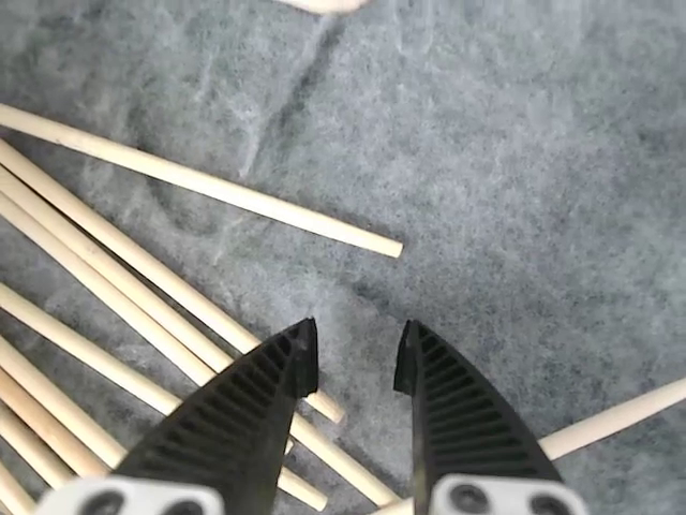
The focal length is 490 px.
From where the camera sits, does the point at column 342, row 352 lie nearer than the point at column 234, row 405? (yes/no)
no
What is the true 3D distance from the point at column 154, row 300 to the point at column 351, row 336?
5.9 centimetres
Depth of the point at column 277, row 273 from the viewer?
14.6 centimetres
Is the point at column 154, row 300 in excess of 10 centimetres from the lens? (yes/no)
yes
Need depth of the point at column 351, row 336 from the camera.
14.4 centimetres
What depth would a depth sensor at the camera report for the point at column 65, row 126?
14.8 centimetres
